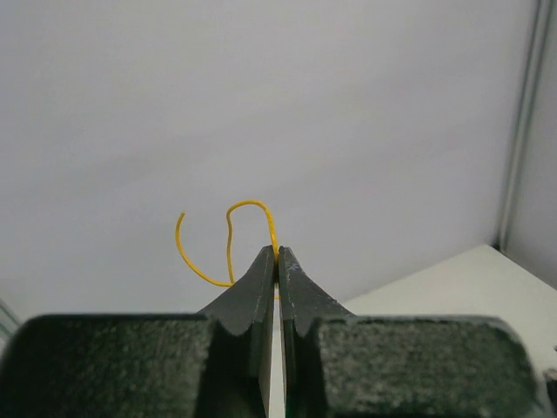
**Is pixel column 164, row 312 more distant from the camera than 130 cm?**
No

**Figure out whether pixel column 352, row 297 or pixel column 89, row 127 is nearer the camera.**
Pixel column 89, row 127

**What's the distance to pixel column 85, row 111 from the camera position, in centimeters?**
~53.6 cm

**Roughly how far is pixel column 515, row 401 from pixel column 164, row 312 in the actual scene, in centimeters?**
~81.2 cm

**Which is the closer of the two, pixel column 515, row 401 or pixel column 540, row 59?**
Pixel column 515, row 401

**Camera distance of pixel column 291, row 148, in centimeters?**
~67.7 cm

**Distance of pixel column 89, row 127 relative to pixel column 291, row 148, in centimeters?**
~35.5 cm

